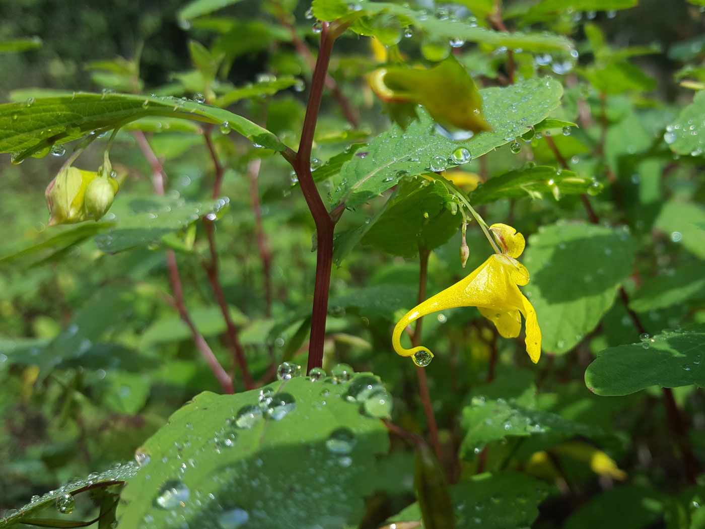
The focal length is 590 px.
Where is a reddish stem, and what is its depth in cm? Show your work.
Position in the image: (421, 371)
Endpoints: (419, 248), (440, 462)
Size in the image = sqrt((440 - 419)^2 + (462 - 248)^2) = 215 px
True size ≈ 5.1 cm
Depth = focal length * true size / size in the image = 590 * 5.1 / 215 = 14.0 cm
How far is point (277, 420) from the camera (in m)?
0.10
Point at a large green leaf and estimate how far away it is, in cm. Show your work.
Position in the image: (437, 146)
Endpoints: (329, 197), (562, 87)
Size in the image = sqrt((562 - 329)^2 + (197 - 87)^2) = 258 px
True size ≈ 5.3 cm
Depth = focal length * true size / size in the image = 590 * 5.3 / 258 = 12.1 cm
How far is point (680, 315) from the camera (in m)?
0.18
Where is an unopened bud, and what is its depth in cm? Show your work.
Position in the image: (68, 196)
Endpoints: (55, 225), (77, 169)
Size in the image = sqrt((77 - 55)^2 + (225 - 169)^2) = 60 px
True size ≈ 1.2 cm
Depth = focal length * true size / size in the image = 590 * 1.2 / 60 = 11.8 cm
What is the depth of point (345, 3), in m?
0.10
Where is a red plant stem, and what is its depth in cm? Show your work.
Position in the image: (316, 205)
Endpoints: (319, 366), (322, 24)
Size in the image = sqrt((322 - 319)^2 + (366 - 24)^2) = 342 px
True size ≈ 6.6 cm
Depth = focal length * true size / size in the image = 590 * 6.6 / 342 = 11.4 cm
